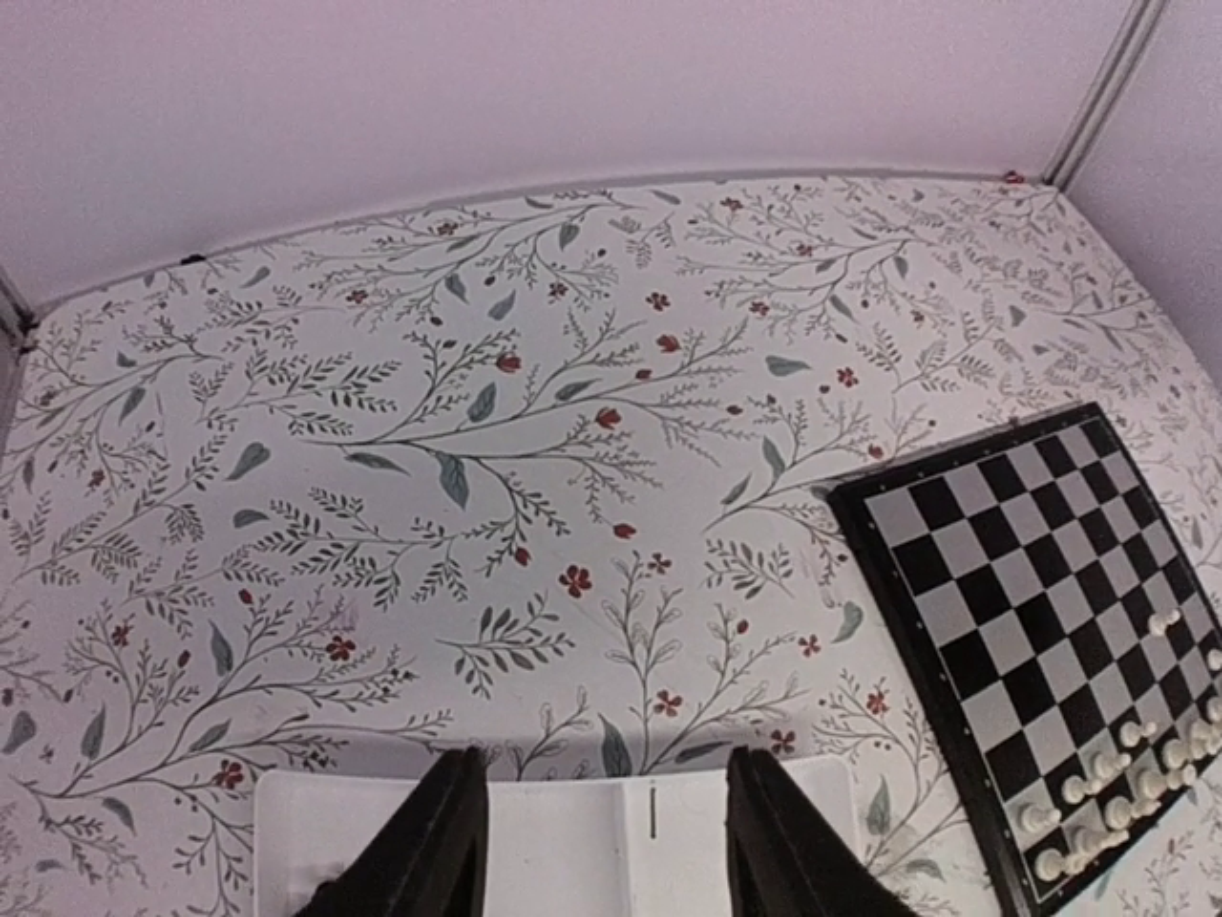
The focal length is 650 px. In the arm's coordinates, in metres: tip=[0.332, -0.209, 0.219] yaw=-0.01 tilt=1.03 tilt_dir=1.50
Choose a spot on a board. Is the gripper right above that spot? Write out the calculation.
Board: pixel (1020, 554)
Going straight down, the gripper lands at: (564, 811)
Error right in the picture ≈ 0.275 m
Error up in the picture ≈ 0.128 m
Picture right, in the arm's axes = (cos(yaw), sin(yaw)) = (cos(-0.01), sin(-0.01)) = (1.000, -0.010)
Picture up, in the arm's axes = (-sin(yaw), cos(yaw)) = (0.010, 1.000)
Move = error right × picture right + error up × picture up = 0.275 × (1.000, -0.010) + 0.128 × (0.010, 1.000) = (0.276, 0.125) m
Target = tip + move = (0.332, -0.209) + (0.276, 0.125) = (0.608, -0.084) m
Distance to move = √(0.276² + 0.125²) = 0.303 m
Lined up (within 0.02 m)? 0.303 ≥ 0.02, so no
